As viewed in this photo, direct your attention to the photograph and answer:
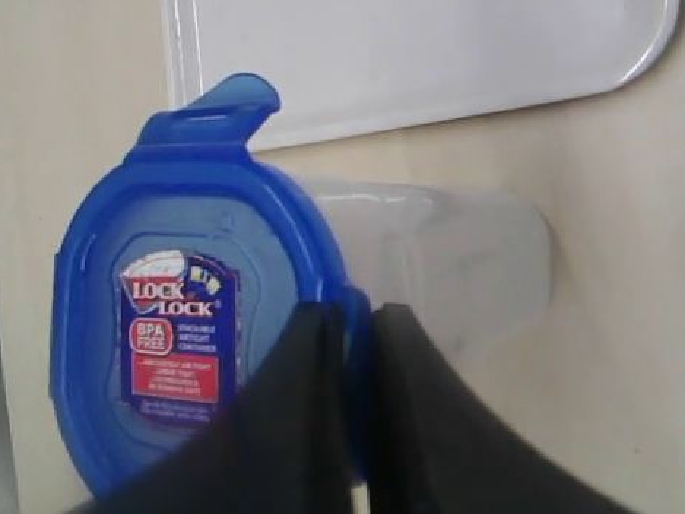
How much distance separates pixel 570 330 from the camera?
28.3 centimetres

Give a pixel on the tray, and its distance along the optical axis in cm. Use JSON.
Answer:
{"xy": [411, 0], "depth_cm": 30.5}

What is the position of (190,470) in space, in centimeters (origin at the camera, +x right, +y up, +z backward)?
(-1.4, -2.0, -6.9)

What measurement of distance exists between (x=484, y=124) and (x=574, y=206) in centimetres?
5.0

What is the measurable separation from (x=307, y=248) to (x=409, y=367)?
3.8 centimetres

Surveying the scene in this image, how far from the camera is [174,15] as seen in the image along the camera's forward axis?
1.270ft

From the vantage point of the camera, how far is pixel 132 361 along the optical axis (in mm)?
153

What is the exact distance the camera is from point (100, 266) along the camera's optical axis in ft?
0.51

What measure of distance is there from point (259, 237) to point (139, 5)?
0.32 m

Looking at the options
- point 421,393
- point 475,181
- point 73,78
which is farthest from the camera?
point 73,78

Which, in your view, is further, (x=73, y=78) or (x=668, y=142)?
(x=73, y=78)

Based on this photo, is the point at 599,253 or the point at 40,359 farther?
the point at 40,359

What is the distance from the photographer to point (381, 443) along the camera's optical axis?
0.276ft

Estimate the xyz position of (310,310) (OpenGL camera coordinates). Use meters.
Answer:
(-0.005, -0.008, -0.116)

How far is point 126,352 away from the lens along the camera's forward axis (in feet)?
0.51

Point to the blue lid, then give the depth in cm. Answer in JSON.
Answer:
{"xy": [178, 321], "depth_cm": 14.5}

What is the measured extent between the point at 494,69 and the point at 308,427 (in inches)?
9.32

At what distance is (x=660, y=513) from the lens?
0.892 feet

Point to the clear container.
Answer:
(476, 262)

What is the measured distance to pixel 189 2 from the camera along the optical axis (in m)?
0.38
